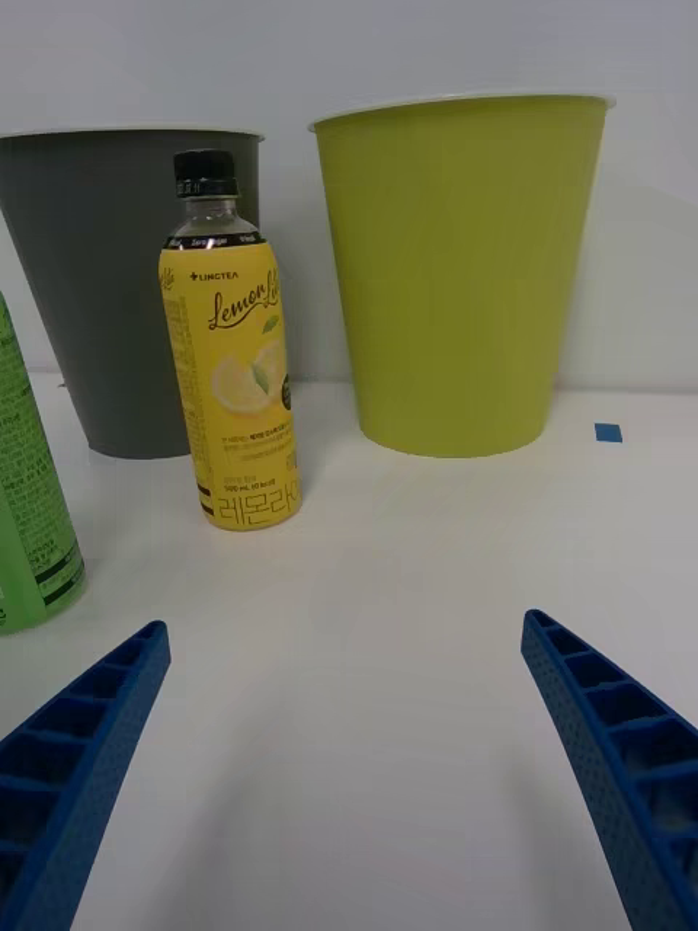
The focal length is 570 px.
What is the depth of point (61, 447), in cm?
48.9
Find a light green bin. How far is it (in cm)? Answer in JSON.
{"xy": [457, 256], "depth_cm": 35.5}
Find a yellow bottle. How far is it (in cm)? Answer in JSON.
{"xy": [221, 296], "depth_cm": 28.4}
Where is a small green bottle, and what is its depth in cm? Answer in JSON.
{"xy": [42, 563], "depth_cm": 27.1}
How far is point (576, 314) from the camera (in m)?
0.523
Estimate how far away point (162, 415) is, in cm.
43.8
